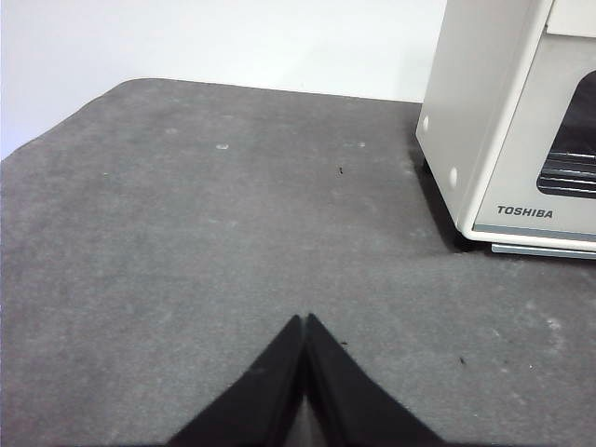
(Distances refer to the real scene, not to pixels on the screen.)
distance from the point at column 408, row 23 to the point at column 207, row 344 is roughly 23.1in
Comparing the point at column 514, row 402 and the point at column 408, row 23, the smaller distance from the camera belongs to the point at column 514, row 402.
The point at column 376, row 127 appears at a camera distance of 23.7in.
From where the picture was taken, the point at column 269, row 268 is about 12.8in away.
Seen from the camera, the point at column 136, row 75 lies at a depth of 27.8in.
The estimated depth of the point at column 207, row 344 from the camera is 10.3in.
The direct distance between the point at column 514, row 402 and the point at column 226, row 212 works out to 10.4in.
